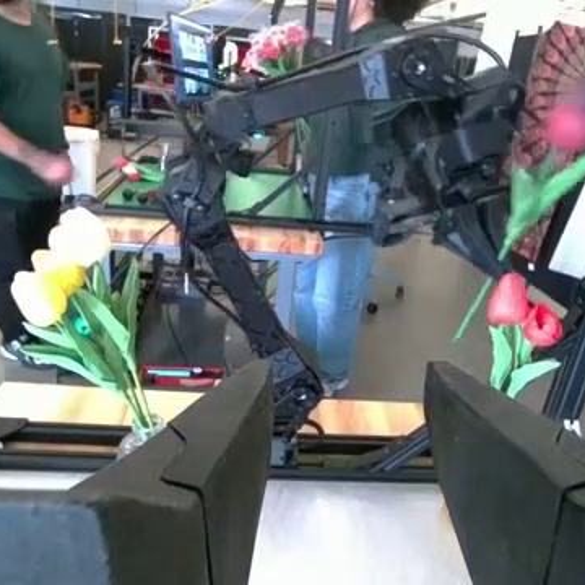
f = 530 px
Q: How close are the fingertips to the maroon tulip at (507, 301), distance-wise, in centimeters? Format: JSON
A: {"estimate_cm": 41.7}
